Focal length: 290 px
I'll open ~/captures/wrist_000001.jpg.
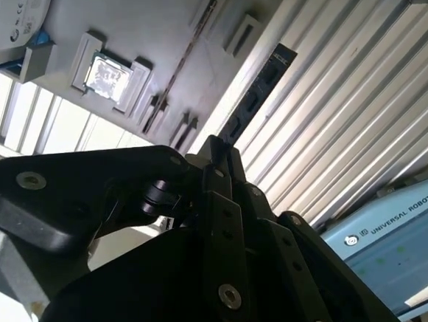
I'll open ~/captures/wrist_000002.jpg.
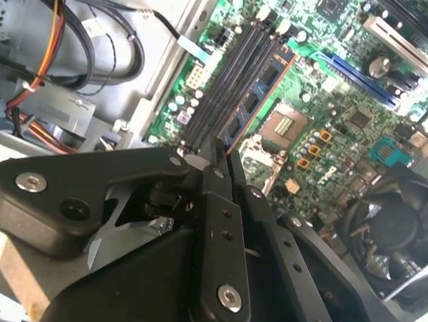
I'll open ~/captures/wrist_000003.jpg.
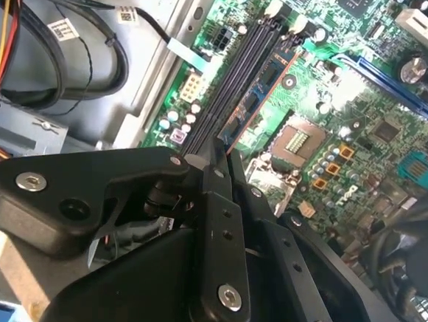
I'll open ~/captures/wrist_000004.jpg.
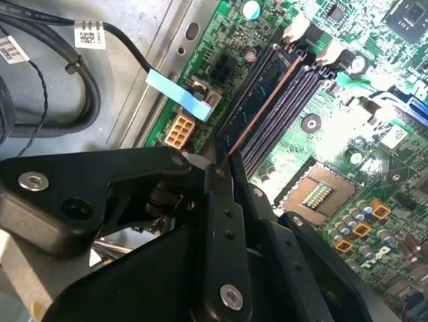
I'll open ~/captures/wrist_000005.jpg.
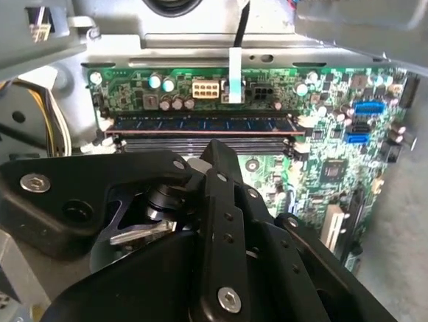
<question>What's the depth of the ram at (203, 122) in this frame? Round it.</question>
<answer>8 inches.</answer>
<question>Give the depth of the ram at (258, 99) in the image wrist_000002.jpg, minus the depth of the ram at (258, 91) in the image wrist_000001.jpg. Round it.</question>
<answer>6 inches.</answer>
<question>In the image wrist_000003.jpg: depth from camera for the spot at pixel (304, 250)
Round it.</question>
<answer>4 inches.</answer>
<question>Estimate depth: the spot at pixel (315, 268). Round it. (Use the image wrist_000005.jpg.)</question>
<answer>4 inches.</answer>
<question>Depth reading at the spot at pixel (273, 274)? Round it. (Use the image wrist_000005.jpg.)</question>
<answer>3 inches.</answer>
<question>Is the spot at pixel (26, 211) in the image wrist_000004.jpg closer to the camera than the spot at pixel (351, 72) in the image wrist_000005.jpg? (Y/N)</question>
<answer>Y.</answer>
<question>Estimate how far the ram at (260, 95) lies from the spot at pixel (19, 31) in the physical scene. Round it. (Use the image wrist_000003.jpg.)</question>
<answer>6 inches.</answer>
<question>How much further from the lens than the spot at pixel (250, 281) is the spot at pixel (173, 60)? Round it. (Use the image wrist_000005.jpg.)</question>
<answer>5 inches.</answer>
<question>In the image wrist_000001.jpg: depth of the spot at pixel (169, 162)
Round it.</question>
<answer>4 inches.</answer>
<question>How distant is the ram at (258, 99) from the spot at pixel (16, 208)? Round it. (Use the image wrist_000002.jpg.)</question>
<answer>10 inches.</answer>
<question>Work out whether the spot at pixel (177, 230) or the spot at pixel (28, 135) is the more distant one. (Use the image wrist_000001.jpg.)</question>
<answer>The spot at pixel (28, 135).</answer>
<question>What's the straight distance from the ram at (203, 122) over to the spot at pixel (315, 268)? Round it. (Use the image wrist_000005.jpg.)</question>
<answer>5 inches.</answer>
